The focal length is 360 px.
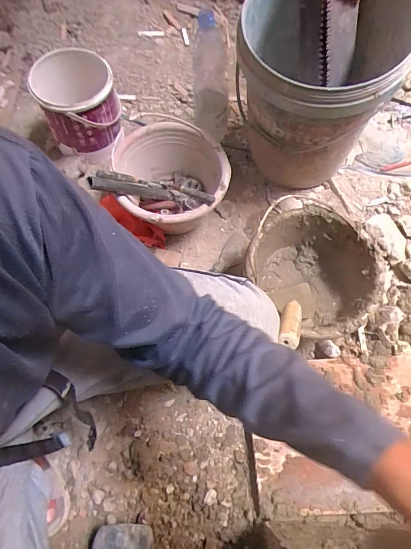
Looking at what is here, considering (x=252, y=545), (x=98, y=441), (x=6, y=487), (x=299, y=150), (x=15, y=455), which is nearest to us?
(x=6, y=487)

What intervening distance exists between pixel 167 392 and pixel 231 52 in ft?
3.616

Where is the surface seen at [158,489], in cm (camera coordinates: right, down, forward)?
(-8.4, 38.5, 63.9)

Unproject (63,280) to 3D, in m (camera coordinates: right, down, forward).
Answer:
(-0.097, 0.004, 0.244)

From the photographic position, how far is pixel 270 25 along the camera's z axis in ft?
2.511

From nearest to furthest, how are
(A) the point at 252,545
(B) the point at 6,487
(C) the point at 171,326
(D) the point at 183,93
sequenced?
1. (C) the point at 171,326
2. (B) the point at 6,487
3. (A) the point at 252,545
4. (D) the point at 183,93

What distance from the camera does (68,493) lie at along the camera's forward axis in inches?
25.47

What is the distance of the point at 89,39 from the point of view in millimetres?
1122

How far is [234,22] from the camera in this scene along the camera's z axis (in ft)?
4.010

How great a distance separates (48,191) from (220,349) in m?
0.182

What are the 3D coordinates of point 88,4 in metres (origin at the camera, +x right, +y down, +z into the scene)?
(-0.379, -0.877, 1.160)

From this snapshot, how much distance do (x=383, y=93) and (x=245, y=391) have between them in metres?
0.576

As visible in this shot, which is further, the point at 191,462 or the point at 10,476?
the point at 191,462

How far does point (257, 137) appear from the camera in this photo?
822mm

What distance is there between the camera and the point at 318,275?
2.634ft

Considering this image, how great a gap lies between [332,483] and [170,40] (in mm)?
1255

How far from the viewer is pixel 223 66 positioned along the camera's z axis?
0.829m

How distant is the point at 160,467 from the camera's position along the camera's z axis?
65.6 centimetres

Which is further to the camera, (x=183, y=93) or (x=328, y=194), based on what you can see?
(x=183, y=93)

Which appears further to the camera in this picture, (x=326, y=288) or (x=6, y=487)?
(x=326, y=288)

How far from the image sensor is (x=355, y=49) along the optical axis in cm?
73.1

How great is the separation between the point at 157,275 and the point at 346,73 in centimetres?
72.7

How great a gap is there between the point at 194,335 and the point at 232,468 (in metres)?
0.450
